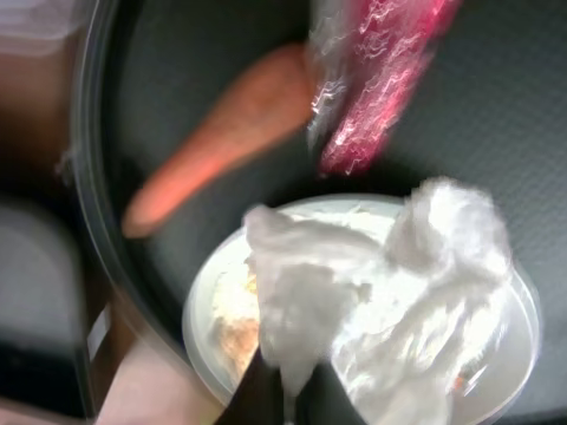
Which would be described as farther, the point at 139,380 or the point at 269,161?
the point at 139,380

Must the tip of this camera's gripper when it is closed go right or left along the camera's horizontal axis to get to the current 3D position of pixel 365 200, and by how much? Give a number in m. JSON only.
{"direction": "right", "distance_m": 0.034}

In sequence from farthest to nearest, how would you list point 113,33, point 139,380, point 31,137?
point 139,380, point 31,137, point 113,33

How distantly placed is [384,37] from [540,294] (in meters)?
0.154

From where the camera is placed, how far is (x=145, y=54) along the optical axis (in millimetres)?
171

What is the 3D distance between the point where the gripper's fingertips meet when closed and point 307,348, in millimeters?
16

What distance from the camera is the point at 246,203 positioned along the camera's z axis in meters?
0.199

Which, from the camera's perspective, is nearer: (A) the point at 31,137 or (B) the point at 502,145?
(B) the point at 502,145

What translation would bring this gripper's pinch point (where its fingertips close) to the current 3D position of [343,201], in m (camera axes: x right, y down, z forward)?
(0.024, -0.039, 0.074)

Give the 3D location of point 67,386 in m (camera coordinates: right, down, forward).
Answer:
(-0.164, 0.133, 0.294)

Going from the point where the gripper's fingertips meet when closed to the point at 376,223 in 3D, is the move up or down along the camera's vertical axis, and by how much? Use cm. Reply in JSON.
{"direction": "up", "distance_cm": 2.9}

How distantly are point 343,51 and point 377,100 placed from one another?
0.024m

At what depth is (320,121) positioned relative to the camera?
154mm

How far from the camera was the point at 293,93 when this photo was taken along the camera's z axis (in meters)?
0.146

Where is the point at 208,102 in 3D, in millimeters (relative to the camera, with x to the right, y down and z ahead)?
(-35, -51, 179)

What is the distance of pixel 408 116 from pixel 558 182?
7.3cm

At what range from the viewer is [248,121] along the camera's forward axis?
6.05 inches

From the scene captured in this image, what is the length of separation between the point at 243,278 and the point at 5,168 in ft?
0.506

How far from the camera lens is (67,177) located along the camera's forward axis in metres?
0.219

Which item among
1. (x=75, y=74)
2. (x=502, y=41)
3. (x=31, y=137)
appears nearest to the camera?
(x=502, y=41)

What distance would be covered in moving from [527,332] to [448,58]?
14.3 cm

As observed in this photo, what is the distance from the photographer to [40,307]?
0.283 meters

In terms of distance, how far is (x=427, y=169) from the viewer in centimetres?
17.4

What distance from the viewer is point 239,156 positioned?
0.167 meters

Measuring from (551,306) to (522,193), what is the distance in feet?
0.233

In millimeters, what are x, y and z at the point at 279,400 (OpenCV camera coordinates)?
(-1, 33, 66)
